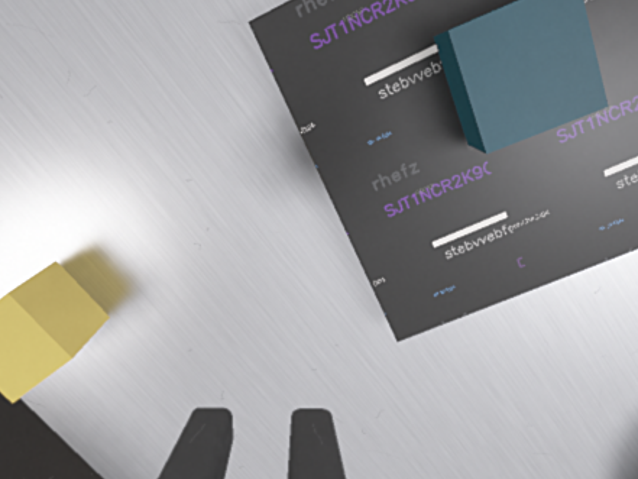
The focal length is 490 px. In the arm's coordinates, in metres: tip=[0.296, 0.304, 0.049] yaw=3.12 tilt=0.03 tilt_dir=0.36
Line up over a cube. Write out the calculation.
Cube: pixel (31, 332)
Spot straight below the gripper: (298, 232)
Offset right in the picture ≈ -0.118 m
Offset up in the picture ≈ -0.037 m
Picture right, in the arm's axes = (cos(yaw), sin(yaw)) = (cos(3.12), sin(3.12)) = (-1.000, 0.022)
Picture up, in the arm's axes = (-sin(yaw), cos(yaw)) = (-0.022, -1.000)
Move = offset right · picture right + offset up · picture up = -0.118 · (-1.000, 0.022) + (-0.037) · (-0.022, -1.000) = (0.119, 0.034) m
Target = tip + move = (0.296, 0.304) + (0.119, 0.034) = (0.415, 0.338) m
Length of the move = √(0.119² + 0.034²) = 0.124 m
Already lined up (within 0.02 m)? 0.124 ≥ 0.02, so no
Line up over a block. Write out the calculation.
Block: pixel (522, 67)
Spot straight below the gripper: (298, 232)
Offset right in the picture ≈ 0.081 m
Offset up in the picture ≈ 0.078 m
Picture right, in the arm's axes = (cos(yaw), sin(yaw)) = (cos(3.12), sin(3.12)) = (-1.000, 0.022)
Picture up, in the arm's axes = (-sin(yaw), cos(yaw)) = (-0.022, -1.000)
Move = offset right · picture right + offset up · picture up = 0.081 · (-1.000, 0.022) + 0.078 · (-0.022, -1.000) = (-0.083, -0.076) m
Target = tip + move = (0.296, 0.304) + (-0.083, -0.076) = (0.213, 0.228) m
Length of the move = √((-0.083)² + (-0.076)²) = 0.113 m
Already lined up (within 0.02 m)? 0.113 ≥ 0.02, so no
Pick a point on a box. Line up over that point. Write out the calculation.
Box: pixel (549, 187)
Spot straight below the gripper: (298, 232)
Offset right in the picture ≈ 0.108 m
Offset up in the picture ≈ 0.030 m
Picture right, in the arm's axes = (cos(yaw), sin(yaw)) = (cos(3.12), sin(3.12)) = (-1.000, 0.022)
Picture up, in the arm's axes = (-sin(yaw), cos(yaw)) = (-0.022, -1.000)
Move = offset right · picture right + offset up · picture up = 0.108 · (-1.000, 0.022) + 0.030 · (-0.022, -1.000) = (-0.109, -0.028) m
Target = tip + move = (0.296, 0.304) + (-0.109, -0.028) = (0.187, 0.276) m
Length of the move = √((-0.109)² + (-0.028)²) = 0.113 m
Already lined up (within 0.02 m)? 0.113 ≥ 0.02, so no
